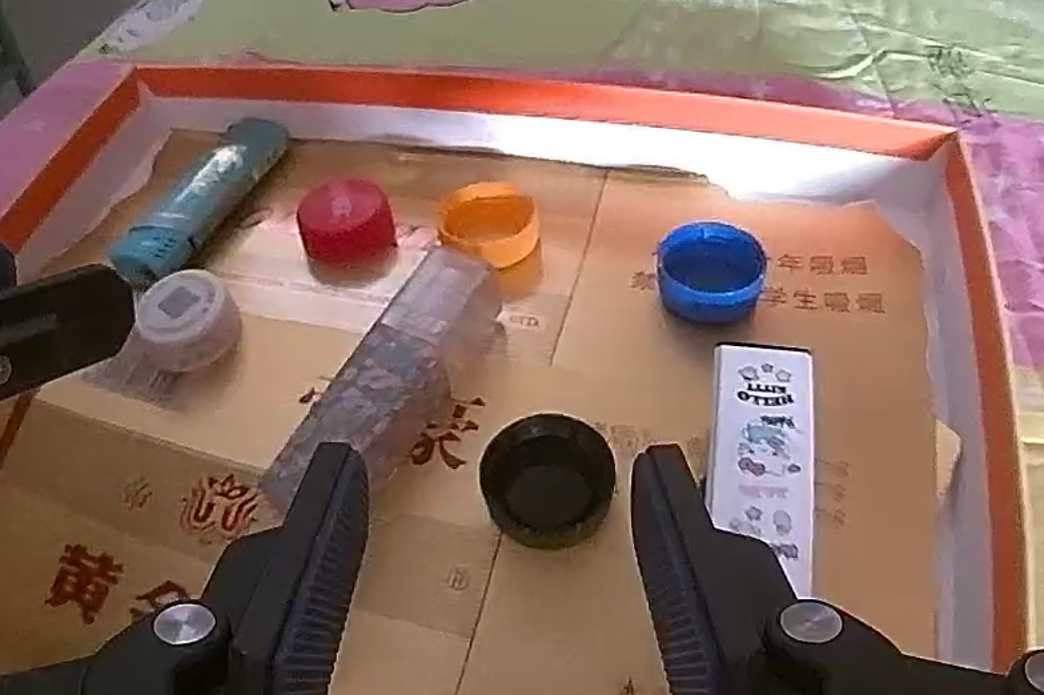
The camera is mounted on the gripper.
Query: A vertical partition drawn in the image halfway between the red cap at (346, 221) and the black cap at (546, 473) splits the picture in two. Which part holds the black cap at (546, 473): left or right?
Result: right
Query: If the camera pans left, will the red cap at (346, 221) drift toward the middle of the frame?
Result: yes
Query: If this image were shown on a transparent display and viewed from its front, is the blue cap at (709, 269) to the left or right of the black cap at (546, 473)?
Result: right
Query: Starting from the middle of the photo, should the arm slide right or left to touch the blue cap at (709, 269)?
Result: right
